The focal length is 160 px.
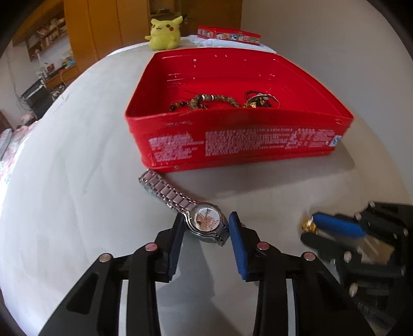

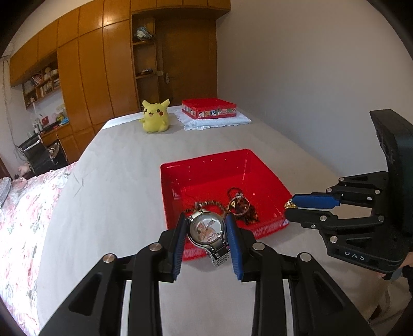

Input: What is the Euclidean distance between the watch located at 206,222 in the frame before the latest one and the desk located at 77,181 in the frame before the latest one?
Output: ~16.0 cm
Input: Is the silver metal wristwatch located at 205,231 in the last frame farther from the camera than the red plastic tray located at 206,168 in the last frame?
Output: No
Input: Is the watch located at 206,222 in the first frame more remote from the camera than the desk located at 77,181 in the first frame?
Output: No
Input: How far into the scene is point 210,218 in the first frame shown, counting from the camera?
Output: ~11.8 cm
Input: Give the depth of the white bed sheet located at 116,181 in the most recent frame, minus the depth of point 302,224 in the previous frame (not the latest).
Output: 31.8 cm
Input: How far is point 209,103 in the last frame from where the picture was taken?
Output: ~80.6 cm
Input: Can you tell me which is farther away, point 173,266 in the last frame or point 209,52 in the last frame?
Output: Point 209,52 in the last frame
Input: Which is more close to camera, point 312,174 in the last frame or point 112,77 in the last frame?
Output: Point 312,174 in the last frame
